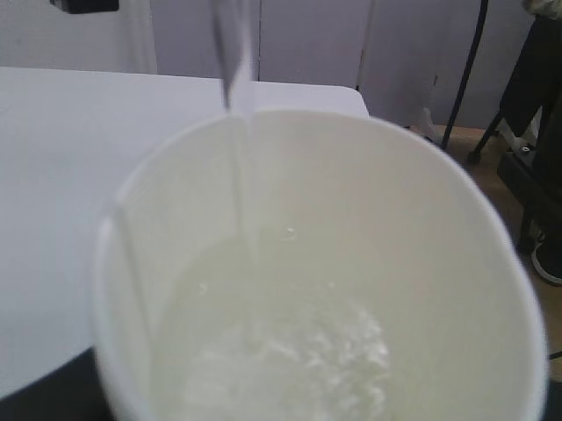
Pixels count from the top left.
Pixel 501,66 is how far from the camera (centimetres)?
Looks like 168.3 cm.
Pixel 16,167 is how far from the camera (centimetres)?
Looks like 37.6 cm.
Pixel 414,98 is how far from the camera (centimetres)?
Looks like 168.0 cm.
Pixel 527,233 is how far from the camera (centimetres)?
Looks like 133.7 cm.
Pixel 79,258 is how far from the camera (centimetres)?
Looks like 29.5 cm.
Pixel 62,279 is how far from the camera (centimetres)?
Looks like 28.0 cm.
